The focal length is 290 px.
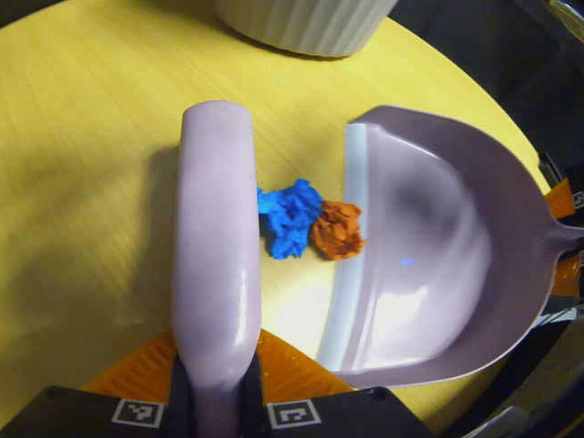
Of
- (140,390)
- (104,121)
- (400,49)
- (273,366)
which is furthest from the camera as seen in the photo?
(400,49)

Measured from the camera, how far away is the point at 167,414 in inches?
2.45

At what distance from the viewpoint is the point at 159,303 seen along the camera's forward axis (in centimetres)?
14.8

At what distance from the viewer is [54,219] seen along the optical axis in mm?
132

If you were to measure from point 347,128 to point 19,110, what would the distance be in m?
0.276

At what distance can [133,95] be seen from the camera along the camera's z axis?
0.173 meters

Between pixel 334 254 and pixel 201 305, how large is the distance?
11.1 cm

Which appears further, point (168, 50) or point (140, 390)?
point (168, 50)

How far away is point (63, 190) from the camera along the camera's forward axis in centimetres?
13.8

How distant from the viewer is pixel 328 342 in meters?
0.178

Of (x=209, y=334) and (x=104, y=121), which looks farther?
(x=104, y=121)

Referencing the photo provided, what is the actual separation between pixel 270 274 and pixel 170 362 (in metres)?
0.091

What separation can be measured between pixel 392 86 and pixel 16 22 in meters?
0.467

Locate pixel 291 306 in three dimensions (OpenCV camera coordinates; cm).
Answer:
(0.2, 6.3, 17.6)

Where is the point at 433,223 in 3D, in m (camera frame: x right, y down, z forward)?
(0.129, 0.006, 0.238)

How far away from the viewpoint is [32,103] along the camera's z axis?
0.453 feet

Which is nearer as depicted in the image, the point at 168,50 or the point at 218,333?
the point at 218,333

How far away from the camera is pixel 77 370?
4.57 inches

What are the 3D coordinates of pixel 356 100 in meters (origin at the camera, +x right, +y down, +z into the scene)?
(0.068, -0.124, 0.251)

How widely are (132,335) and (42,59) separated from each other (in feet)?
0.920

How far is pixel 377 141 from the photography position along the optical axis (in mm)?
241

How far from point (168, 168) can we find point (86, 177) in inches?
2.20

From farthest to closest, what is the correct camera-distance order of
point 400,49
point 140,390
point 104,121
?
point 400,49
point 104,121
point 140,390
